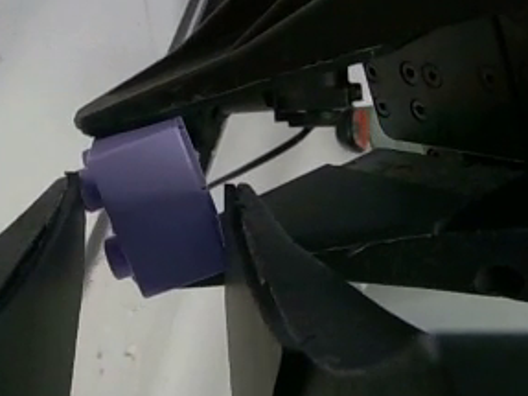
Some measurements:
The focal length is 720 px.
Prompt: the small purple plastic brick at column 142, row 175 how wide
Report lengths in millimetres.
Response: ~20 millimetres

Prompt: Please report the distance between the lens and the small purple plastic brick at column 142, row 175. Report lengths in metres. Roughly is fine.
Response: ~0.14 metres

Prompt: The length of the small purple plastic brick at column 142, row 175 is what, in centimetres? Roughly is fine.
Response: ~3 centimetres

